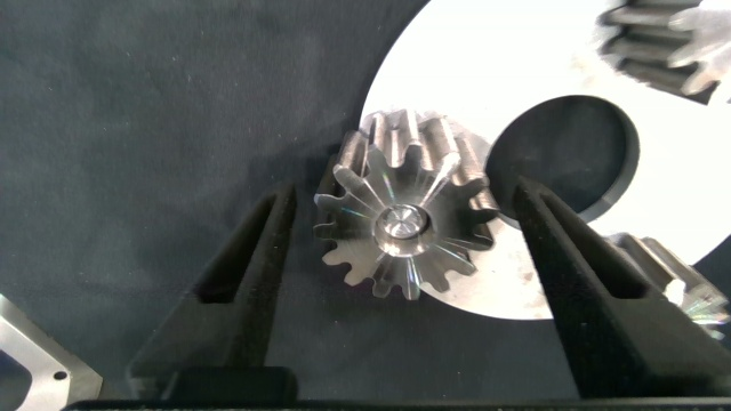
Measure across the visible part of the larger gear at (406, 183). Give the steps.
Real span ~ 5.8 cm
Edge pixels: (406, 111), (406, 296)
Span in the image = 296 - 111 = 185 px
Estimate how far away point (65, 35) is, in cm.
11.9
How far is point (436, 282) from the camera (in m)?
0.114
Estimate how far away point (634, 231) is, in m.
0.132
